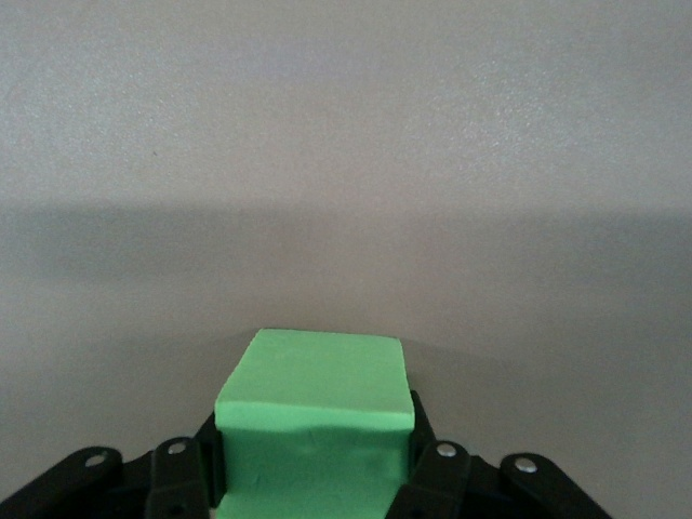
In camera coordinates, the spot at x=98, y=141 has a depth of 16.2cm.
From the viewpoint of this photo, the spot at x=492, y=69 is 15.5cm away.
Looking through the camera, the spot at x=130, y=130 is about 16.1cm away.
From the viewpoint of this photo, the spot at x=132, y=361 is 18.0cm away.
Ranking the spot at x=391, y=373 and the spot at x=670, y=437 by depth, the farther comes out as the spot at x=670, y=437.
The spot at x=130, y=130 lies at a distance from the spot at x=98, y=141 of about 1.3cm.
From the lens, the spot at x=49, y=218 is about 16.8cm away.
